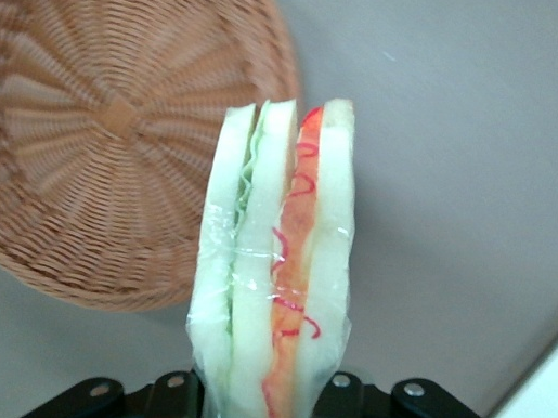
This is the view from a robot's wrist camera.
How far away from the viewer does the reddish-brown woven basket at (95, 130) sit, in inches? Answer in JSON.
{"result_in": 13.7}
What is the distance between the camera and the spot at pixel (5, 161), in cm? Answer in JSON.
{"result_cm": 36.5}
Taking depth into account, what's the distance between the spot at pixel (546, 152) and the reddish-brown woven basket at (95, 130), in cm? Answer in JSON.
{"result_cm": 35.4}
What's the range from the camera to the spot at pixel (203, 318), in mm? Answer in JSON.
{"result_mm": 122}
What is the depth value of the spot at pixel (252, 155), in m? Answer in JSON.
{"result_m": 0.138}
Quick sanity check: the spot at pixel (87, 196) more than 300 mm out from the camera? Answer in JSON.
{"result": true}
